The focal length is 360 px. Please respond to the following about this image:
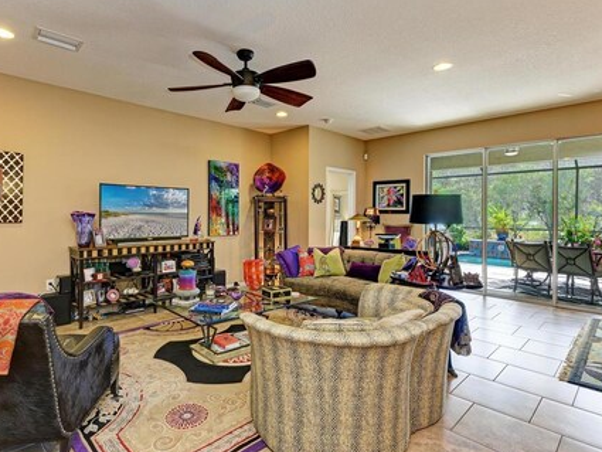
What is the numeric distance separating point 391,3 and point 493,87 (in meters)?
2.58

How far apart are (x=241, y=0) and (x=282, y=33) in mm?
586

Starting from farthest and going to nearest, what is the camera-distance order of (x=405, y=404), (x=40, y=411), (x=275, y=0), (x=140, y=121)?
(x=140, y=121), (x=275, y=0), (x=405, y=404), (x=40, y=411)

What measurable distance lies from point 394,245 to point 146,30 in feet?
15.8

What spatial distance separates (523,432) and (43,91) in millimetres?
5542

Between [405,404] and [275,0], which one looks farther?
[275,0]

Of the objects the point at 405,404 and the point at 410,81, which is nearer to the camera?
the point at 405,404

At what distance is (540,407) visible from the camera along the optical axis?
291 centimetres

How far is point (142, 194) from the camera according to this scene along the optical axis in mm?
4867

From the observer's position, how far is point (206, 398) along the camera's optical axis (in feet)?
8.63

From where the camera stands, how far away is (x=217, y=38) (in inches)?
120

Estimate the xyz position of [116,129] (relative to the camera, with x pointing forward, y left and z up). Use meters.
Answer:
(4.61, 2.58, 1.34)

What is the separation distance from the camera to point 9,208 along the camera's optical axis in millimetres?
3667

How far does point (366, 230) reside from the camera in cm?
735

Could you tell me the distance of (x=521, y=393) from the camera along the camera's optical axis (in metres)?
3.10

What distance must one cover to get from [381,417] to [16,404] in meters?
1.87

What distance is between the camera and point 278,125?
6243mm

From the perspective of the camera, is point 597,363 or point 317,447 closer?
point 317,447

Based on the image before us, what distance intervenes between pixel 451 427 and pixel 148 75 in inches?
166

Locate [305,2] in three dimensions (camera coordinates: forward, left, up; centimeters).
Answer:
(259, -1, 166)

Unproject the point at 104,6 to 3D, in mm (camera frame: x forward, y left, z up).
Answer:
(2441, 1492, 1661)

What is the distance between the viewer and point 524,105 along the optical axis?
18.3 feet

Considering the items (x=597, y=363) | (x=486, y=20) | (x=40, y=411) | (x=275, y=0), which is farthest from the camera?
(x=597, y=363)
